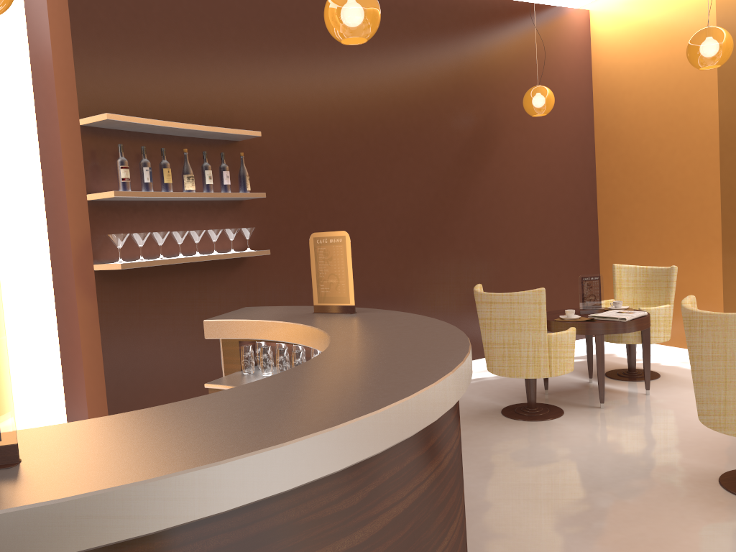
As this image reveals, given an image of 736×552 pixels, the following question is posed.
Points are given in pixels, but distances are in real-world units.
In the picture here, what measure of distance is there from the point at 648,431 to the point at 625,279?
215 centimetres

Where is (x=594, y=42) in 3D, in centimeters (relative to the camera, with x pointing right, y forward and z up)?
(253, 714, 261)

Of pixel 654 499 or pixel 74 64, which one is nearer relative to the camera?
pixel 654 499

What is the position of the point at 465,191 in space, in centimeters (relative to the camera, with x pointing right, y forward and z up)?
(98, 644, 85)

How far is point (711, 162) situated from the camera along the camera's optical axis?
601 centimetres

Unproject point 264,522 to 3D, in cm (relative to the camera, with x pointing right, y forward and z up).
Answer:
(-21, 130, -50)

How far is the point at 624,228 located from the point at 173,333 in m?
5.00

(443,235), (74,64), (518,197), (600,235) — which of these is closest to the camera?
(74,64)

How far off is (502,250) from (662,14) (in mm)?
2806

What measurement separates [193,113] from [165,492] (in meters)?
3.80

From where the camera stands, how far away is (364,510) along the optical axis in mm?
1497

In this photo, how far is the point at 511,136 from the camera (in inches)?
265

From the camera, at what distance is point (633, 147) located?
6.79m

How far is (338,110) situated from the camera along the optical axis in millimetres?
5537

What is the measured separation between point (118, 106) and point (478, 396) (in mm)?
3642

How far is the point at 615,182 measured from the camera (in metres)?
7.05

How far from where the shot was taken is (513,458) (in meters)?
4.06

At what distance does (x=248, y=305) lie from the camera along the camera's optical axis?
4887 millimetres

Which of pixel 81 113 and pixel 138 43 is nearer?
pixel 81 113

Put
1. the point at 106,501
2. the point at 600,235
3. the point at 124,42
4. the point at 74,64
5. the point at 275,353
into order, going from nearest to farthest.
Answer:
the point at 106,501, the point at 275,353, the point at 74,64, the point at 124,42, the point at 600,235

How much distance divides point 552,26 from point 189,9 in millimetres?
4161

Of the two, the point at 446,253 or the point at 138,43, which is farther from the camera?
the point at 446,253

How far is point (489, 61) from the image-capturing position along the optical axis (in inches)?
258
